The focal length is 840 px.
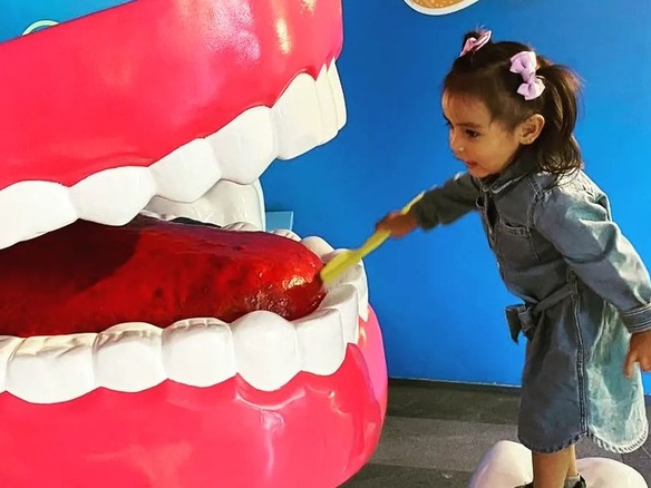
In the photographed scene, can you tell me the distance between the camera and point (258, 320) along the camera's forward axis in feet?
2.11

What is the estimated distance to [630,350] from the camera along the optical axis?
111 cm

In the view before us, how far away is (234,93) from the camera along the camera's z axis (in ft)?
1.93

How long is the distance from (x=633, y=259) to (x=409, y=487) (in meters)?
0.85

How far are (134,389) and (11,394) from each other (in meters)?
0.09

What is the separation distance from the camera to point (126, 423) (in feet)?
2.02

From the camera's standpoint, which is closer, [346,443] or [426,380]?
[346,443]

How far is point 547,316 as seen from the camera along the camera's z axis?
1.22 metres

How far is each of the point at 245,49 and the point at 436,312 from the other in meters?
1.55

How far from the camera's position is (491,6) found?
1.80m

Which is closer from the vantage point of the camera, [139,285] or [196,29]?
[196,29]

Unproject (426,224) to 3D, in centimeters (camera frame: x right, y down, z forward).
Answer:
(16, -3, 130)

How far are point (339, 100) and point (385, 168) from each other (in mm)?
1219

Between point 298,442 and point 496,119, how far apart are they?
0.60 m

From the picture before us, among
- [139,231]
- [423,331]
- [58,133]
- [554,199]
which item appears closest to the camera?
[58,133]

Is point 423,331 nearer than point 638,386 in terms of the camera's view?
No

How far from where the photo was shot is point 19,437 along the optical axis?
2.01ft

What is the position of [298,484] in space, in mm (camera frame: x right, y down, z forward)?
(-22, 191, 665)

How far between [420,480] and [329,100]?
126 cm

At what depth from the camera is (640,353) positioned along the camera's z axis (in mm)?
1090

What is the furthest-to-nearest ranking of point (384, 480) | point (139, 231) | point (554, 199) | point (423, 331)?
point (423, 331), point (384, 480), point (554, 199), point (139, 231)

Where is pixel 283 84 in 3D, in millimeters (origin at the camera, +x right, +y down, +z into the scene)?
(-31, -118, 618)

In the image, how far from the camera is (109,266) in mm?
774
